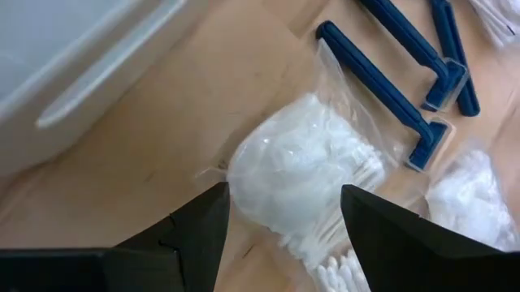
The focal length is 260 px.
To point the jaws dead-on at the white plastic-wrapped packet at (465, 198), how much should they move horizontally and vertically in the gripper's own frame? Right 124 mm / down 34 mm.
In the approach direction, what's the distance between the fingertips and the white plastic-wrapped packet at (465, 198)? Around 54 mm.
